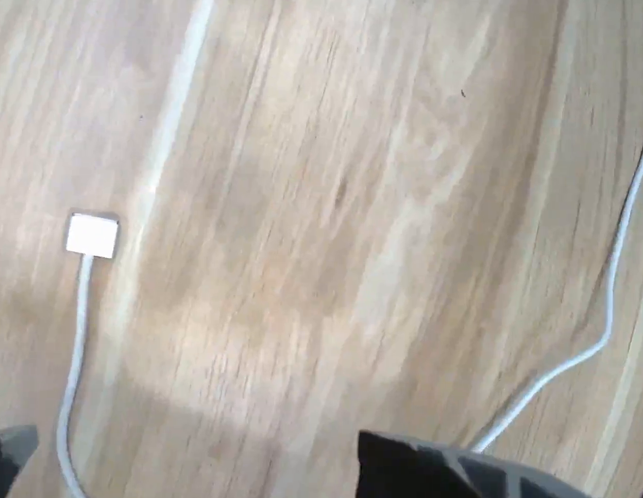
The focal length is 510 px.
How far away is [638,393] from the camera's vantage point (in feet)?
0.950

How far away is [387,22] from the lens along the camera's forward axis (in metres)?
0.211

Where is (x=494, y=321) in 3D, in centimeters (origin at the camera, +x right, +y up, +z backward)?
(7.9, -3.2, -24.0)

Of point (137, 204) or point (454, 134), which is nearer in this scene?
point (137, 204)

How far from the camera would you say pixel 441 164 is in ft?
0.735

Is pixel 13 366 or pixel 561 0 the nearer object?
pixel 13 366

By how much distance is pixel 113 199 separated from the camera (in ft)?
0.553

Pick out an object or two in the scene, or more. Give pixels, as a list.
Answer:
- charging cable [73,392]

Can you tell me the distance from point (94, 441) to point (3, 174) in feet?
0.337

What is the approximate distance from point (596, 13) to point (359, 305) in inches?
7.72

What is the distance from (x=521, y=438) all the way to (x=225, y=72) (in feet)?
0.714

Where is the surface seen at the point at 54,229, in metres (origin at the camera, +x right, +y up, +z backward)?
(-0.091, 0.009, -0.160)

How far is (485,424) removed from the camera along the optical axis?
24.2 cm

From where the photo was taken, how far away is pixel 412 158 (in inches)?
8.58

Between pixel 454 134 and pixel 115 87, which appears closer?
pixel 115 87

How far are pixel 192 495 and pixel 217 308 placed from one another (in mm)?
77

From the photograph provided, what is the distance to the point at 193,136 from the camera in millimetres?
180

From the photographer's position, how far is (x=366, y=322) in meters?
0.213
